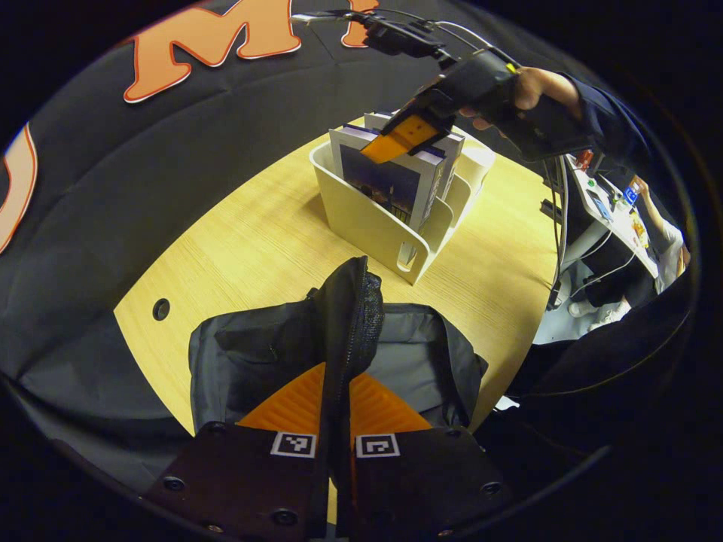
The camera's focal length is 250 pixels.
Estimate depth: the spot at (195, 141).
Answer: approx. 12.9 in
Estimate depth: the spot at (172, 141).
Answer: approx. 11.1 in
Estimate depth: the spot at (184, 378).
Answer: approx. 12.8 in
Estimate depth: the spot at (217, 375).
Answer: approx. 10.8 in
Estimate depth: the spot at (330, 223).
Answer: approx. 18.2 in
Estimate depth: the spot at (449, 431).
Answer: approx. 2.6 in
